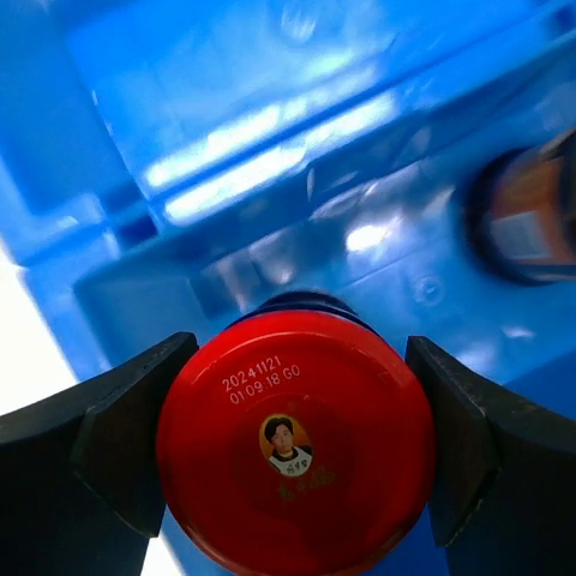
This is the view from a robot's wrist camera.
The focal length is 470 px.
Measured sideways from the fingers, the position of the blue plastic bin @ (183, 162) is 3.2 cm left.
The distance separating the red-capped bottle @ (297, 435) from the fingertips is 4.8 cm.
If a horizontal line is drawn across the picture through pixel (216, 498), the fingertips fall above it.
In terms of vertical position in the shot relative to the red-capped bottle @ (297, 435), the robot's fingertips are further up.
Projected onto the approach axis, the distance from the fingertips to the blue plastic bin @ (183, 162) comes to 2.9 cm.
